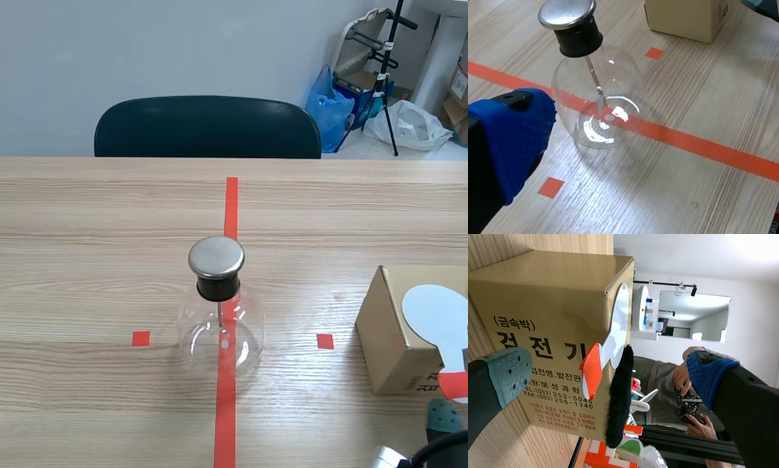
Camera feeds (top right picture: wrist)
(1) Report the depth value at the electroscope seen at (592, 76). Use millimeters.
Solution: 352 millimeters.
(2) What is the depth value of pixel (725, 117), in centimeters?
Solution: 39.9 centimeters.
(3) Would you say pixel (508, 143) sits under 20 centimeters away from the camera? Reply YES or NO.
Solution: YES.
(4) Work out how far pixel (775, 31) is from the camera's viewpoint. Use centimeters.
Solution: 47.3 centimeters.
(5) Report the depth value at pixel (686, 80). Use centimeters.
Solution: 44.7 centimeters.
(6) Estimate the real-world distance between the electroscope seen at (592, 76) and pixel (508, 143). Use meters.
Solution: 0.259 meters.
